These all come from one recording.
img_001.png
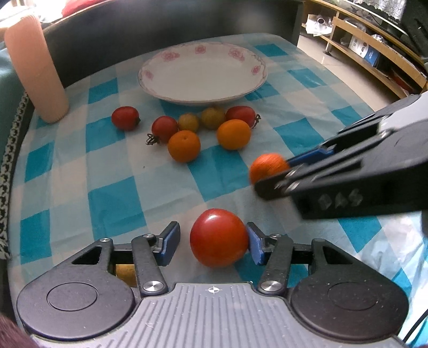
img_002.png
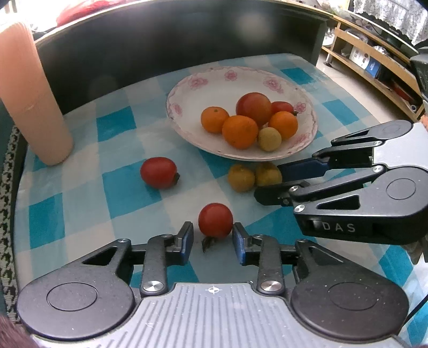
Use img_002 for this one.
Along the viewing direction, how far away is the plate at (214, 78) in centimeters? 26.9 cm
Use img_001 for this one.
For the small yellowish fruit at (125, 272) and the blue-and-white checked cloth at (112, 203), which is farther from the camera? the blue-and-white checked cloth
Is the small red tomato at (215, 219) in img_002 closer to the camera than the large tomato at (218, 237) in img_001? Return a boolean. false
